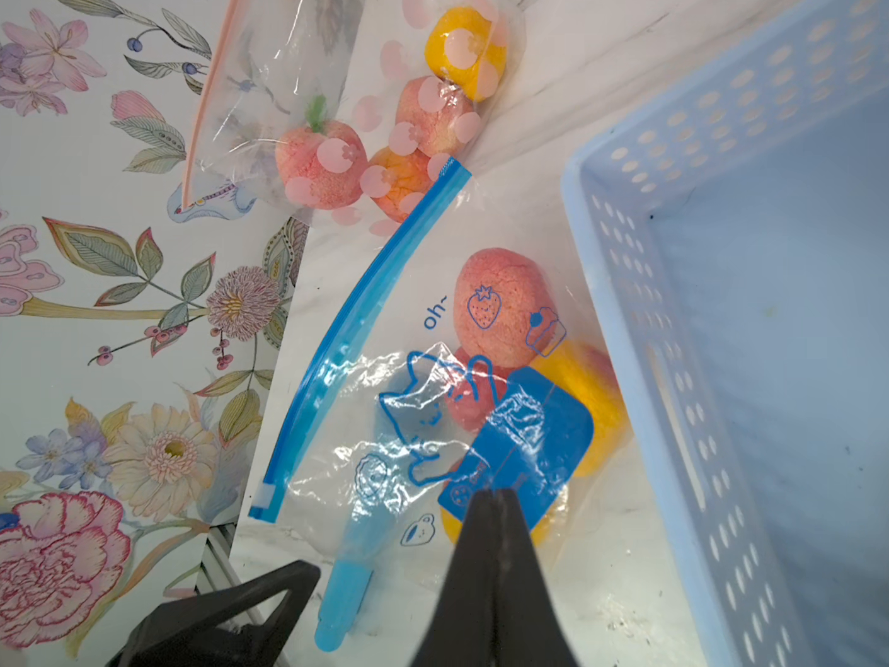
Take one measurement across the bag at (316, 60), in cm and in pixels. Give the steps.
Actual size ~ 19.1 cm
Endpoints: (218, 45), (498, 89)
Apparent size = sqrt((498 - 218)**2 + (89 - 45)**2) = 283 px
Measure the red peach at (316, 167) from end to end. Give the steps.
Actual size ~ 6.3 cm
Endpoints: (280, 176), (366, 156)
Apparent size = sqrt((366 - 280)**2 + (176 - 156)**2) = 88 px
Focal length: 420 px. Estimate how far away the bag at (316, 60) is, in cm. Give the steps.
Distance from the camera = focal length * actual size / apparent size = 420 * 19.1 / 283 = 28.3 cm
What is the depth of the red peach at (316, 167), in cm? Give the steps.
Distance from the camera = focal length * actual size / apparent size = 420 * 6.3 / 88 = 30.1 cm
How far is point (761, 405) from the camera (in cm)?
21.5
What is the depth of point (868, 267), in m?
0.198
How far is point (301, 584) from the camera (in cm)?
20.4
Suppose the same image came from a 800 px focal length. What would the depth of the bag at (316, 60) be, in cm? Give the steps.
Distance from the camera = focal length * actual size / apparent size = 800 * 19.1 / 283 = 54.0 cm
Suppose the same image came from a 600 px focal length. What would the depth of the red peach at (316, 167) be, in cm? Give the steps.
Distance from the camera = focal length * actual size / apparent size = 600 * 6.3 / 88 = 43.0 cm
